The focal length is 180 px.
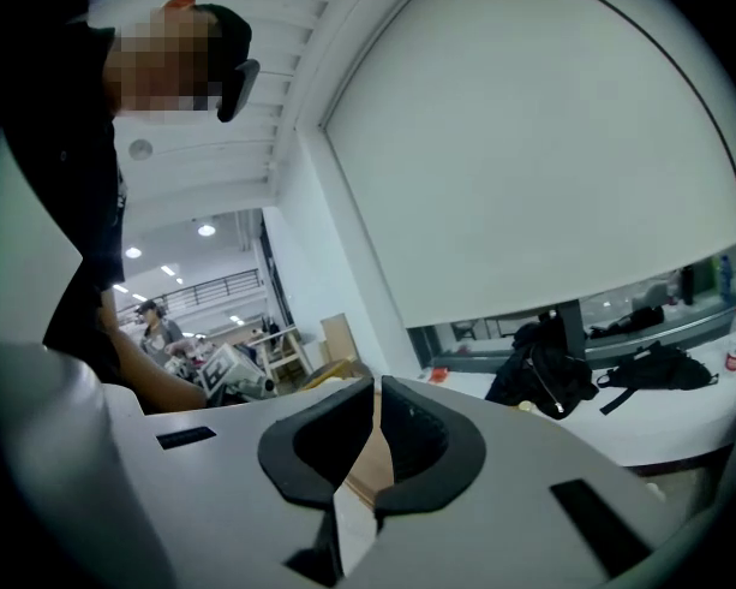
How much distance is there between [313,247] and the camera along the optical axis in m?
1.446

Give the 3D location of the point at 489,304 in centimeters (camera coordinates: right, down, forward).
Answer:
(51.5, 4.6, 68.3)

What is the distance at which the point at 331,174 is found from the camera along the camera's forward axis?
3.821ft

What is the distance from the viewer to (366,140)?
929 millimetres

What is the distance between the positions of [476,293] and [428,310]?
0.297m

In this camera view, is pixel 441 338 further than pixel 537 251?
Yes

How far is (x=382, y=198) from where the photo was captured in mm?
993

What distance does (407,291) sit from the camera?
1.051 m

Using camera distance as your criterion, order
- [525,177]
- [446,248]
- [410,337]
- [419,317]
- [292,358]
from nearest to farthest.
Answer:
[525,177]
[446,248]
[419,317]
[410,337]
[292,358]

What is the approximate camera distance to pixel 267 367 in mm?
1734

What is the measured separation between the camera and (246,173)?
1.684 metres

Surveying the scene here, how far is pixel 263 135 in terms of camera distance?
1315 millimetres

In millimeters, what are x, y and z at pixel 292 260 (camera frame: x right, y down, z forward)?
(-914, -409, 2092)

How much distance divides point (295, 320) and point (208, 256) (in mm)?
4993

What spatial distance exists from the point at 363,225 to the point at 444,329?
3.329ft

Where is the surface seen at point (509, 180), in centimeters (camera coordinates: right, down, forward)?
(50.3, -40.7, 47.8)

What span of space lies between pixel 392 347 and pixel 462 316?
0.488 meters

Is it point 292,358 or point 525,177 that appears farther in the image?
point 292,358

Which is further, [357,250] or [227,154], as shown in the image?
[227,154]

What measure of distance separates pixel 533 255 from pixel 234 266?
7154 millimetres

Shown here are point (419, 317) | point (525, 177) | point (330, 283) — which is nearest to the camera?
point (525, 177)

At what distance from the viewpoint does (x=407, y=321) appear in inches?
44.37

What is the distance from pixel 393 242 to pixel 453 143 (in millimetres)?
592
